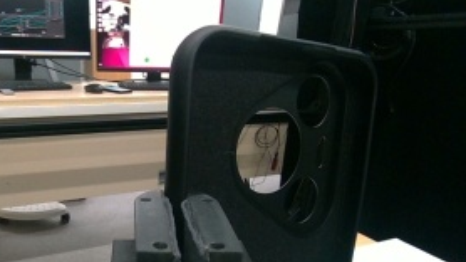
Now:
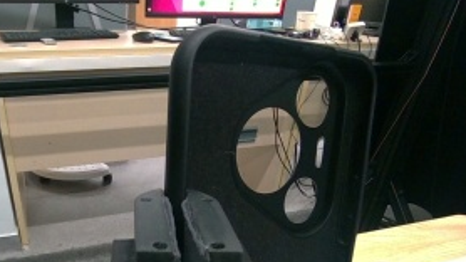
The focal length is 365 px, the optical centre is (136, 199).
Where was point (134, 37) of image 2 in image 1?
[86, 89]
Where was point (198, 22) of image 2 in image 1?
[145, 76]
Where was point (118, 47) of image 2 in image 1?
[72, 97]
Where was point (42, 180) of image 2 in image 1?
[1, 221]
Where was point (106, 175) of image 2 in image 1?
[64, 214]
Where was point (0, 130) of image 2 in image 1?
out of view
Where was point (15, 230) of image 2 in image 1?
out of view
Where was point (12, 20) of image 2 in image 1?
out of view
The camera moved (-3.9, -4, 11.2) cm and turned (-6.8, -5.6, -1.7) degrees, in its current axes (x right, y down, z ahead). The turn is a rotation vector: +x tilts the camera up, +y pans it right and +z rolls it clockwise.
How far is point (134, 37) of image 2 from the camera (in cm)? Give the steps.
Same point in image 1: (86, 89)
Lens distortion: small
With the camera's turn undone = (86, 89) rotated by (6.8, 5.6, 1.7) degrees = (125, 40)
Shift in x = 125 − 134 = -9 px, too small to triangulate
Estimated depth ≈ 135.8 cm
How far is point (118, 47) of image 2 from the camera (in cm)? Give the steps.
Same point in image 1: (72, 97)
Lens distortion: small
With the camera's turn undone = (72, 97) rotated by (6.8, 5.6, 1.7) degrees = (110, 49)
Shift in x = 110 − 118 = -8 px, too small to triangulate
Estimated depth ≈ 125.6 cm
